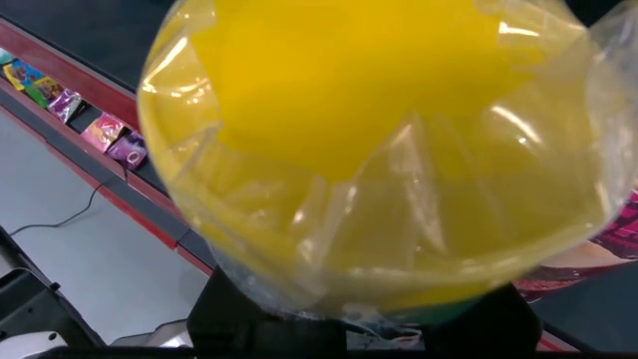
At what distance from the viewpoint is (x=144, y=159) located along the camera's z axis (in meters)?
0.837

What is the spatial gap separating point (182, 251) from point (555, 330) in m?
1.138

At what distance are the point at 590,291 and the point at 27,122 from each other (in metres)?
2.069

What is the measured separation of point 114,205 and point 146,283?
38.6 centimetres

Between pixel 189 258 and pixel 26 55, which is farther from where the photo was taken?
pixel 189 258

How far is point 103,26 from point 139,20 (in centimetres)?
4.7

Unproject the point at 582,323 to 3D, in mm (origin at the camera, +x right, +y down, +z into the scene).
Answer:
(172, 92, 210)

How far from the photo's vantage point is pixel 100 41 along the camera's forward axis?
16.45 inches

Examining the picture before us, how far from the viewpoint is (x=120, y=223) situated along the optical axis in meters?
1.306

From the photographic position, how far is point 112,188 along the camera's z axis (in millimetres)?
1280

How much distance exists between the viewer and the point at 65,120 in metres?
0.925

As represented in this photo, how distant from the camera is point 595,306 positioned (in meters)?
0.216

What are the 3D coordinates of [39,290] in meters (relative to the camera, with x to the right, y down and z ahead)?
(-0.340, 0.134, 0.400)

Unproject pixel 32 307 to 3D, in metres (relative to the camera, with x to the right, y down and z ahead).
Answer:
(-0.346, 0.153, 0.397)

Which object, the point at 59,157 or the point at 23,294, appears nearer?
the point at 23,294

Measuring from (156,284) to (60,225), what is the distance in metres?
0.530

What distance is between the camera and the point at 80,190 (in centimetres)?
140.2

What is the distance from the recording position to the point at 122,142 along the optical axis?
34.04 inches

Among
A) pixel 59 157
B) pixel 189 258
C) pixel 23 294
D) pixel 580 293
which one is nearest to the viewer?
pixel 580 293

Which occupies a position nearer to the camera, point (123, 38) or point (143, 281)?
point (123, 38)

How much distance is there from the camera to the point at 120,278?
47.30 inches

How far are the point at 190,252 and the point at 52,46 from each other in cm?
83.7

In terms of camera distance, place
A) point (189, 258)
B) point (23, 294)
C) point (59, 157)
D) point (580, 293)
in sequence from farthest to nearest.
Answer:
point (59, 157) → point (189, 258) → point (23, 294) → point (580, 293)
